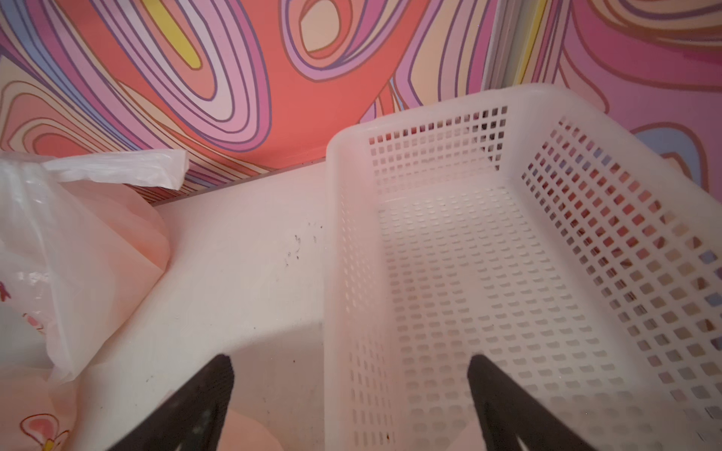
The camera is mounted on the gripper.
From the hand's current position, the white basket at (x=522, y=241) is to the right.
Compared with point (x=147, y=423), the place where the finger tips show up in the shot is higher.
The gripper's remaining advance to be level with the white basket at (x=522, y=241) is 19.1 cm.
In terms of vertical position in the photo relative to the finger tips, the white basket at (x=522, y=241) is further up.
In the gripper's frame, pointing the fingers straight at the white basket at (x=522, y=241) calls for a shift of 19.9 cm to the right and 5.8 cm down.
